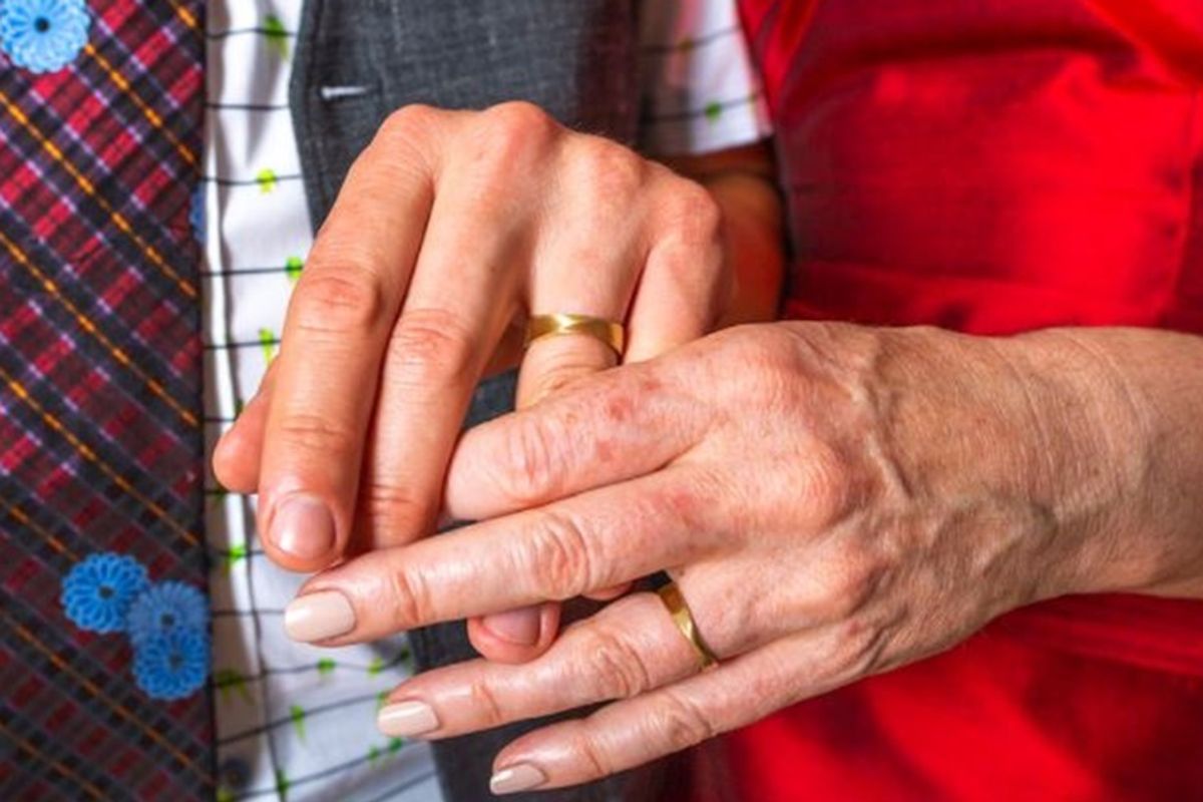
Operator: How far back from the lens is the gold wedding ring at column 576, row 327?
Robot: As far as I can tell, the gold wedding ring at column 576, row 327 is 50.3 cm from the camera.
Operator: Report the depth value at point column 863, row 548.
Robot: Looking through the camera, point column 863, row 548 is about 49.1 cm away.
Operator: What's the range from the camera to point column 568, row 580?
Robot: From the lens, point column 568, row 580 is about 47.3 cm away.
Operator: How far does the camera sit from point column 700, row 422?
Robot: The scene depth at point column 700, row 422 is 48.1 cm.
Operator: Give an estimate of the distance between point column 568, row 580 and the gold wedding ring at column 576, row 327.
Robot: The direct distance between point column 568, row 580 and the gold wedding ring at column 576, row 327 works out to 6.2 cm.
